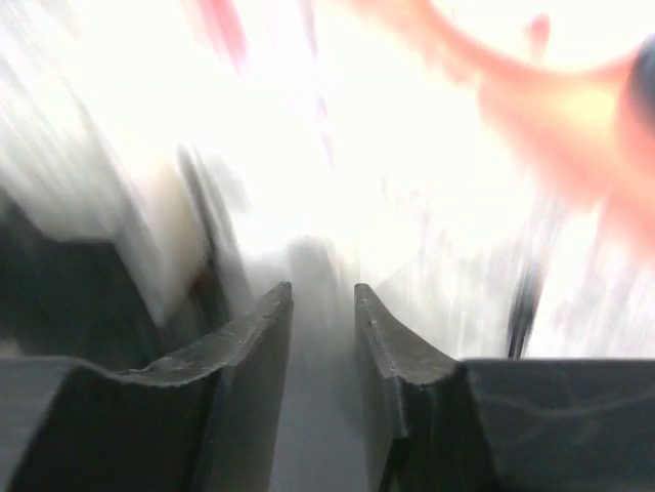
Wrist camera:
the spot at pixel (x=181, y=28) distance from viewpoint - 27 cm
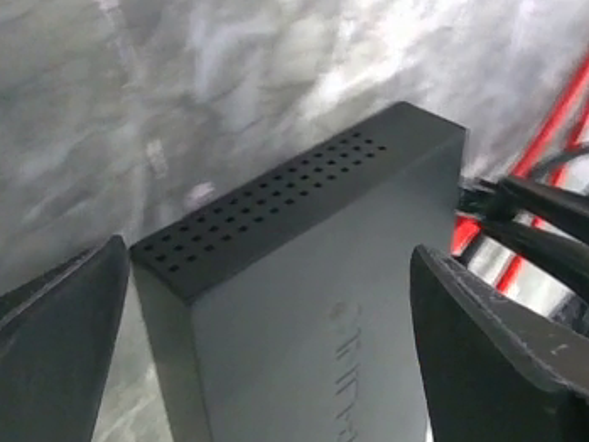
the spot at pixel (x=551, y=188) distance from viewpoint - 22 cm
